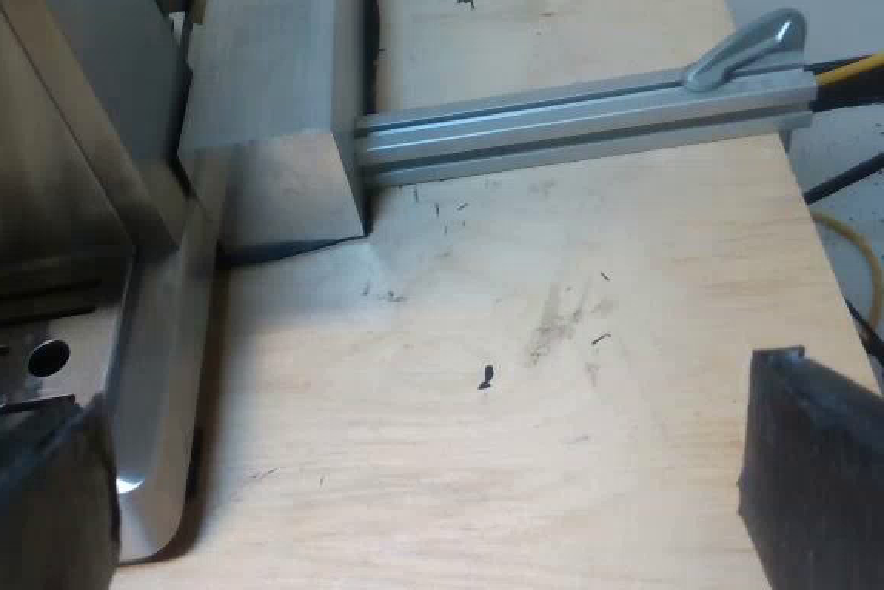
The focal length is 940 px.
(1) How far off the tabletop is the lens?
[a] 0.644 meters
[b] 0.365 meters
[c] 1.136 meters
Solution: b
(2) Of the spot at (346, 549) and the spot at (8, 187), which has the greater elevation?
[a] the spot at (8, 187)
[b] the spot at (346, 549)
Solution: a
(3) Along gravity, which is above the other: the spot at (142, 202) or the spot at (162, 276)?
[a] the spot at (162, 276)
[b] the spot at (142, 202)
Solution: b
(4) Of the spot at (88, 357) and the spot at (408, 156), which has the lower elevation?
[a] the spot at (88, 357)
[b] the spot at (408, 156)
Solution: b
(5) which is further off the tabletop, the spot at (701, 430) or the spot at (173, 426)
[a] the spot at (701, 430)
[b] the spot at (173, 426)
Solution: b
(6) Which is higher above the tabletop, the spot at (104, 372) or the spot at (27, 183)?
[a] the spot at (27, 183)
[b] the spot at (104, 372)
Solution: a
